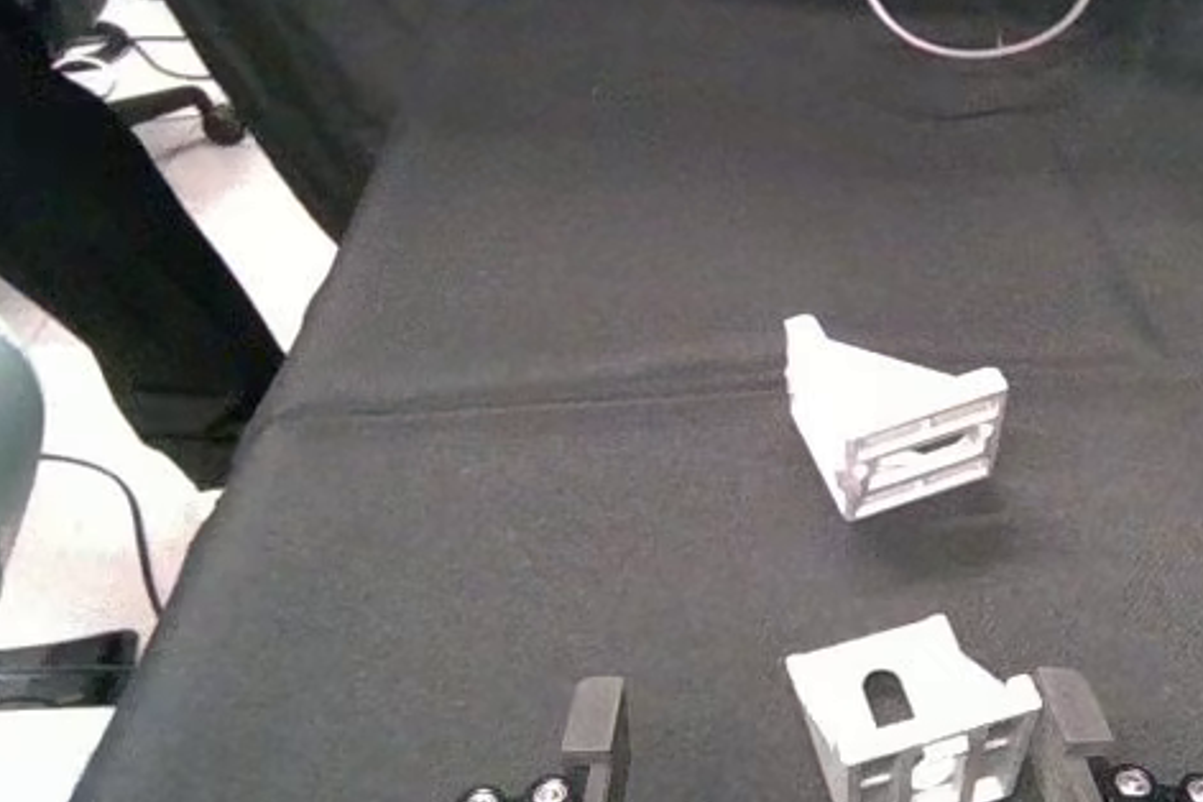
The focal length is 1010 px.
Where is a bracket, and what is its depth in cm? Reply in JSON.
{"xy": [895, 430], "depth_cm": 22.5}
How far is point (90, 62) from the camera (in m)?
1.739
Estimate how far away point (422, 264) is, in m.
0.321
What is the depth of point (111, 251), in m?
0.863
